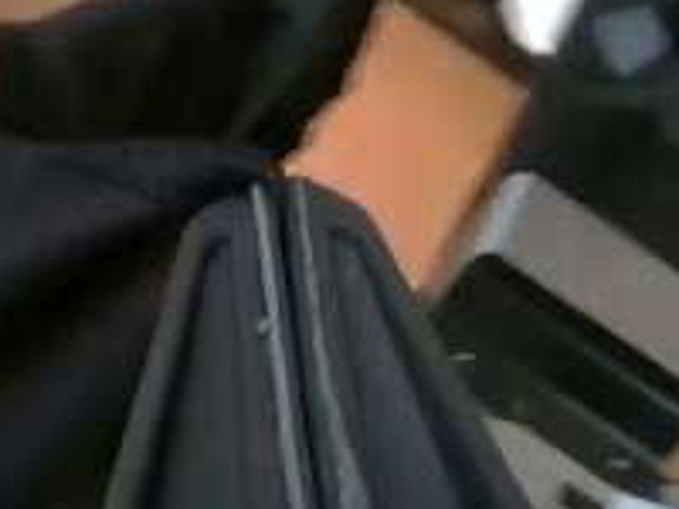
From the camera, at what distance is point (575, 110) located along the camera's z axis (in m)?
0.597

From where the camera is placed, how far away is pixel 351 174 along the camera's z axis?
1.586 m

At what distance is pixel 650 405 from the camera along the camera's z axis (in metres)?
0.567

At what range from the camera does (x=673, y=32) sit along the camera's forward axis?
2.038 ft

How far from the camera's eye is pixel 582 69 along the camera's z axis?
1.996ft
